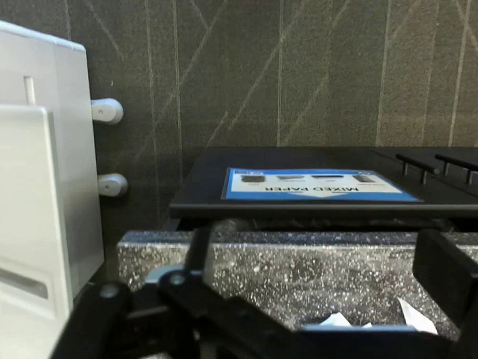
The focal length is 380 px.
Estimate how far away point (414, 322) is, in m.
0.354
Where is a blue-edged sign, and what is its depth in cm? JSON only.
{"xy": [253, 184], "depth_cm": 63.9}
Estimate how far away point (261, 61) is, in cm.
113.3
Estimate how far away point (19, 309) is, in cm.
31.8
